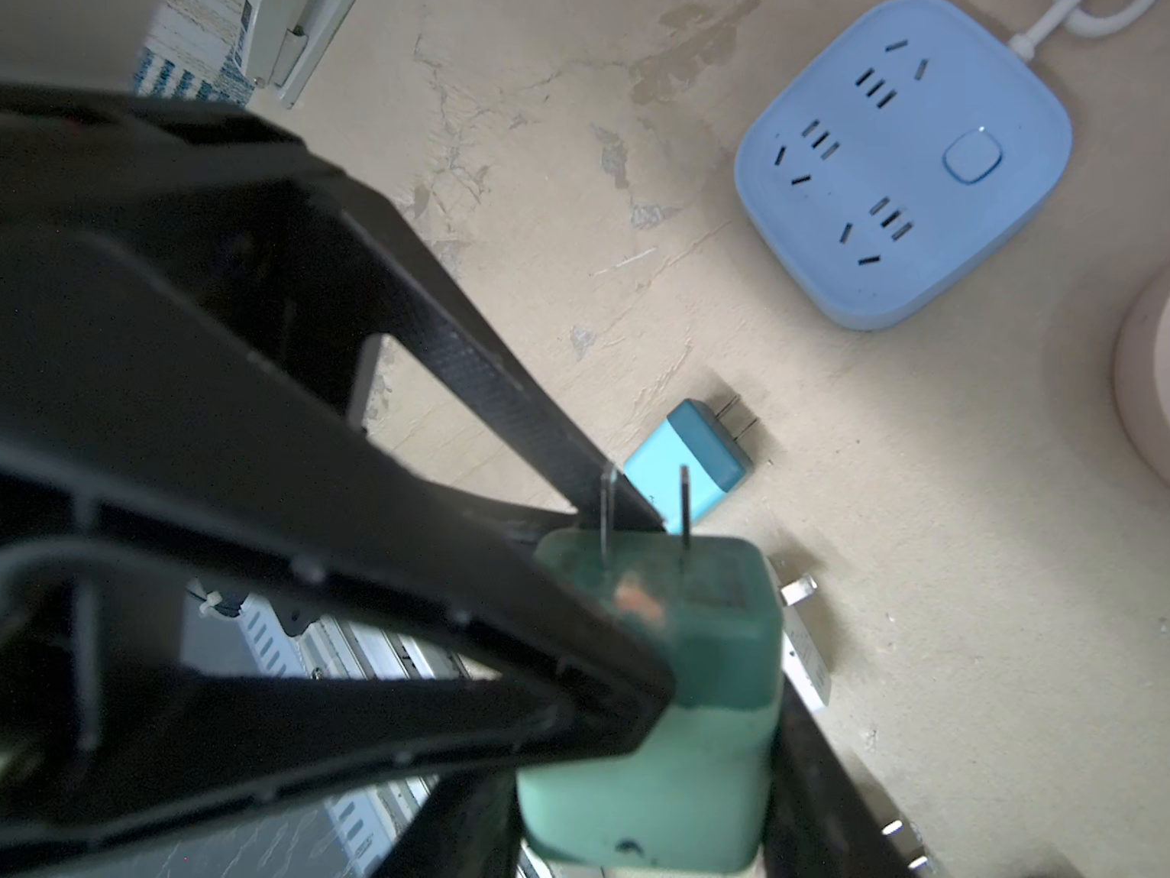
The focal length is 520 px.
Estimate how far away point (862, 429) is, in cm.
22.1
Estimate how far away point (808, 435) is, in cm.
23.0
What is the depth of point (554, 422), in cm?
9.8
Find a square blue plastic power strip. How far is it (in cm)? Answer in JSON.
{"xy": [904, 157], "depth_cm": 19.2}
